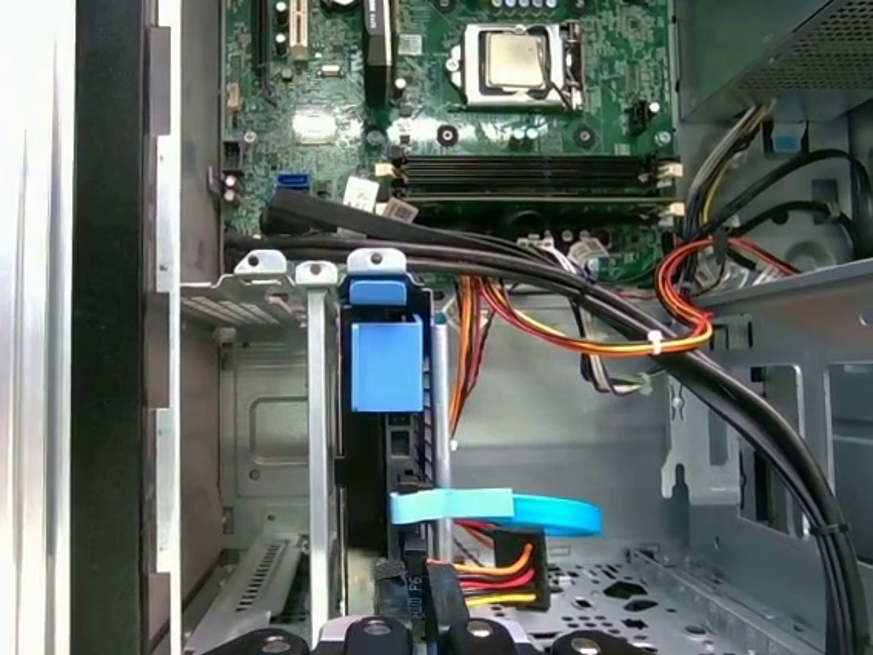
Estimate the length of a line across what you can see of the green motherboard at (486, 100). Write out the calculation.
Actual span ≈ 24.4 cm
Endpoints: (224, 100), (670, 100)
Span in the image = 670 - 224 = 446 px
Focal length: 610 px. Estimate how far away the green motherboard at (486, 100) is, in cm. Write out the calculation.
Distance = focal length × actual span / span in the image = 610 × 24.4 / 446 = 33.4 cm
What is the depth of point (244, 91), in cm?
32.4
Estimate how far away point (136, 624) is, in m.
0.16
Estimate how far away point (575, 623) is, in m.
0.25
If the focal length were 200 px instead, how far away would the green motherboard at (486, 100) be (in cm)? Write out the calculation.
Distance = focal length × actual span / span in the image = 200 × 24.4 / 446 = 10.9 cm
